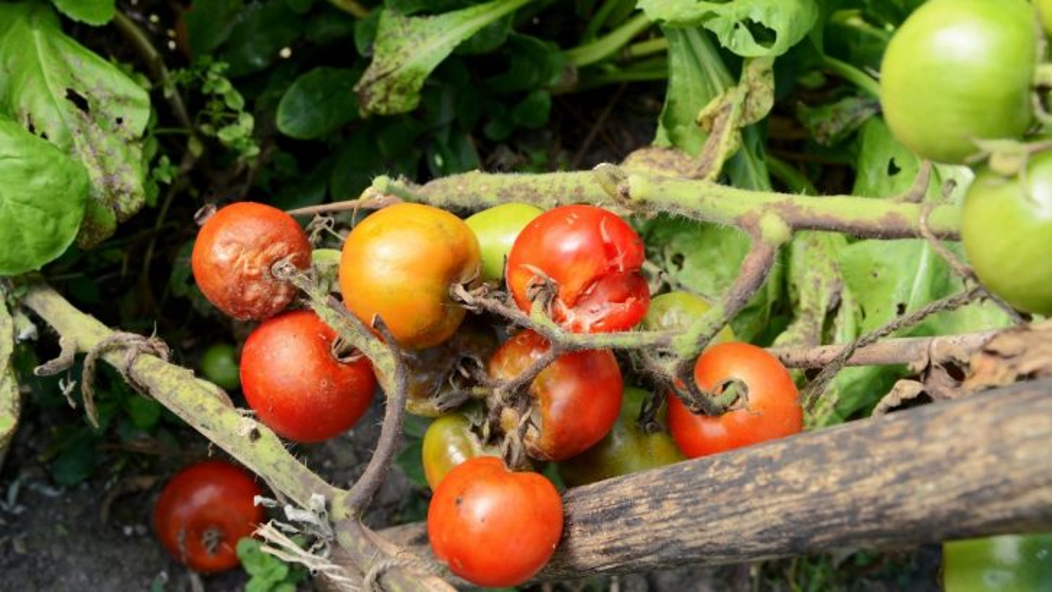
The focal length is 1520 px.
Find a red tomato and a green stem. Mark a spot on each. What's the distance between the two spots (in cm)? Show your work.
Red tomato: at (583, 267), depth ≈ 53.9 cm
Green stem: at (684, 202), depth ≈ 56.1 cm
Difference across the image ≈ 4.5 cm
Depth difference = 56.1 − 53.9 = 2.2 cm
Straight-line distance = √(difference across the image² + depth difference²) = √(4.5² + 2.2²) = 5.0 cm
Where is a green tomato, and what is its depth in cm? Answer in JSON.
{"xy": [623, 448], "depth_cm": 60.4}
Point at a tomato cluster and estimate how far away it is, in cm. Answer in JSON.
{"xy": [471, 360], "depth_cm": 59.9}
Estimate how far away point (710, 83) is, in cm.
71.4
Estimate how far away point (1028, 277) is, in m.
0.46
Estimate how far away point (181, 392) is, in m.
0.60
